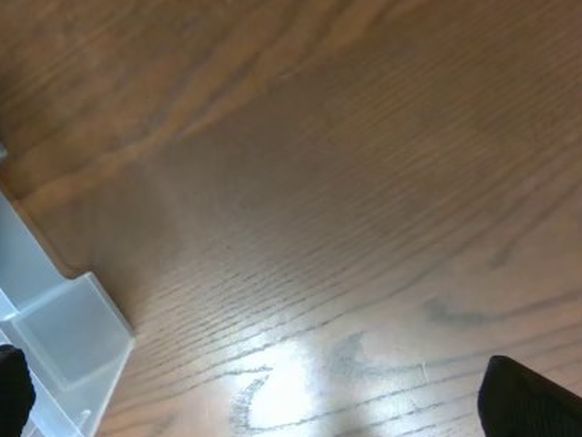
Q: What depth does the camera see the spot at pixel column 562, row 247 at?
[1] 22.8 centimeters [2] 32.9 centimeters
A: 2
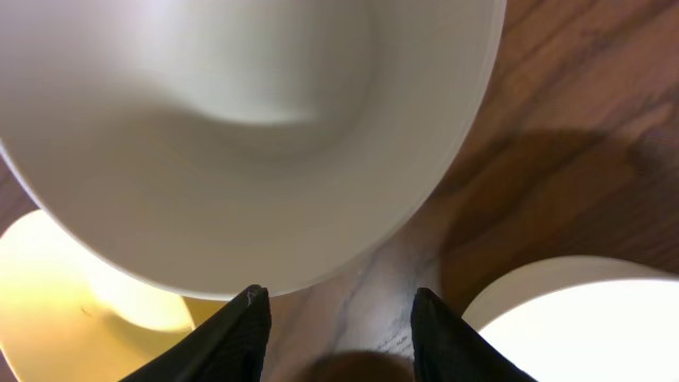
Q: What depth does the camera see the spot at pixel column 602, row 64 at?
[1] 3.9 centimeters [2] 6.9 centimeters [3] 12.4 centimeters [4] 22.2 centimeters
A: 3
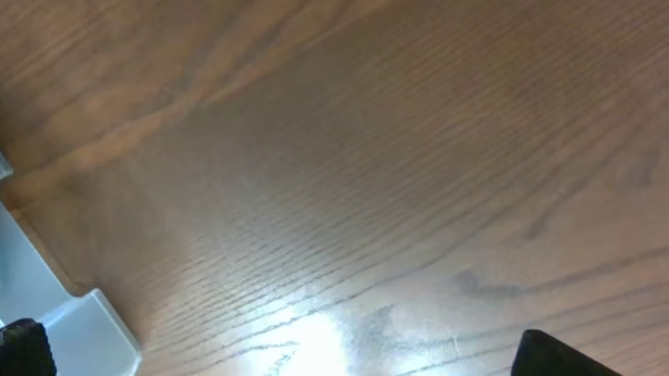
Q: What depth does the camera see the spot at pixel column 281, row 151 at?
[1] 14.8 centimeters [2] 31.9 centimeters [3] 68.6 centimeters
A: 2
